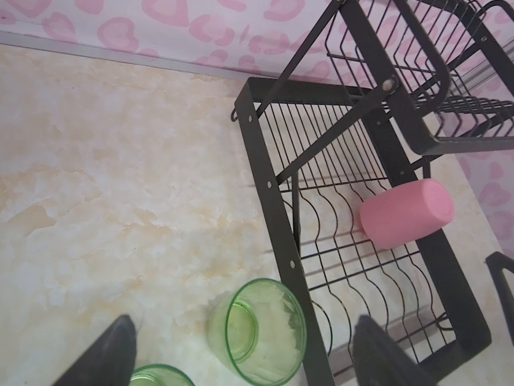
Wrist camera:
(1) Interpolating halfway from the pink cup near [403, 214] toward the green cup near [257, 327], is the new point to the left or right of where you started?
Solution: left
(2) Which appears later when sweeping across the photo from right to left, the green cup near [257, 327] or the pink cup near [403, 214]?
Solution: the green cup
